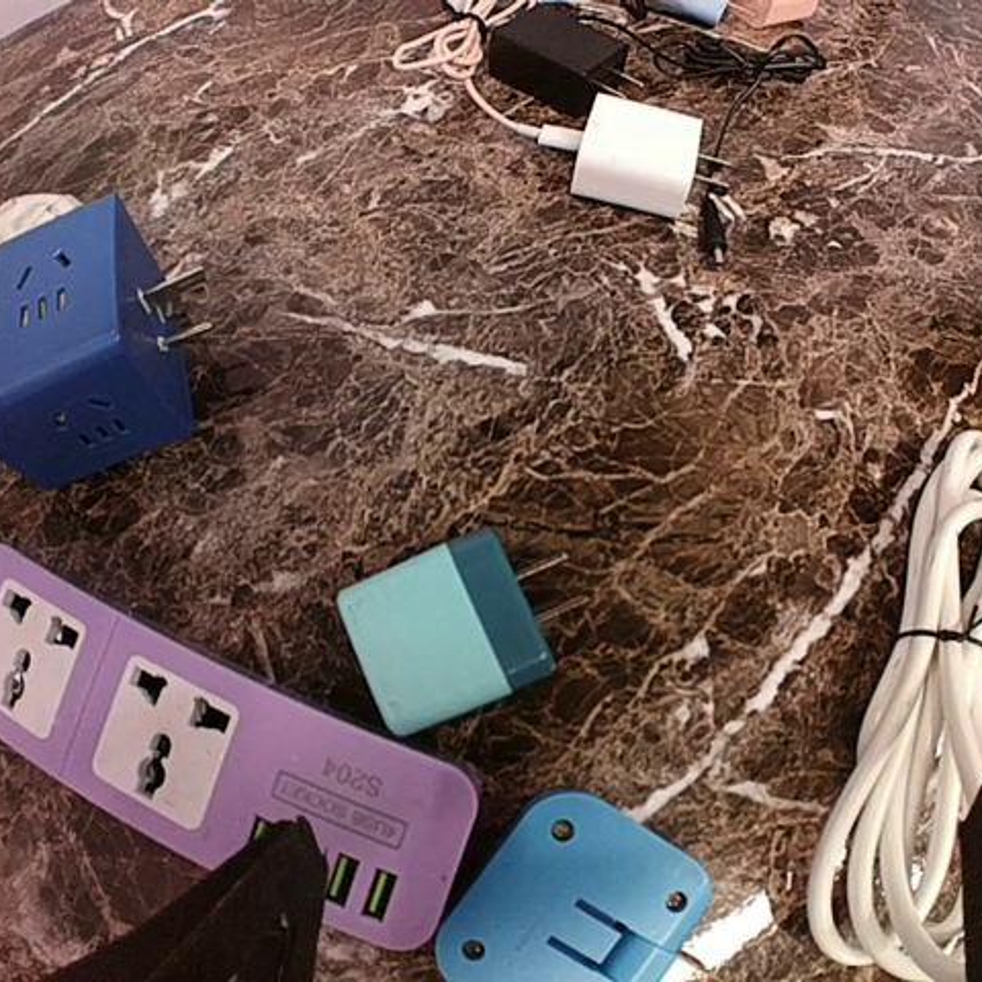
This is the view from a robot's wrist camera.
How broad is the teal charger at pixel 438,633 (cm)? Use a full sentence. The width across the teal charger at pixel 438,633 works out to 4.5 cm.
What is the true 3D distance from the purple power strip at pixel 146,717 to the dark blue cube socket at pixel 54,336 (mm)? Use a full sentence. Measured in 3D, the distance from the purple power strip at pixel 146,717 to the dark blue cube socket at pixel 54,336 is 100 mm.
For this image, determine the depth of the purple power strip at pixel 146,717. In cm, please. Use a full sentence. Seen from the camera, the purple power strip at pixel 146,717 lies at a depth of 14.1 cm.
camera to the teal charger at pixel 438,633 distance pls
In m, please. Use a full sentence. The camera is separated from the teal charger at pixel 438,633 by 0.164 m.
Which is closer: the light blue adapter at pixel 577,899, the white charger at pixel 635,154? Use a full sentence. Comparing the light blue adapter at pixel 577,899 and the white charger at pixel 635,154, the smaller distance from the camera belongs to the light blue adapter.
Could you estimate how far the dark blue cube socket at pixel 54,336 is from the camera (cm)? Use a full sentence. The dark blue cube socket at pixel 54,336 has a depth from the camera of 14.0 cm.
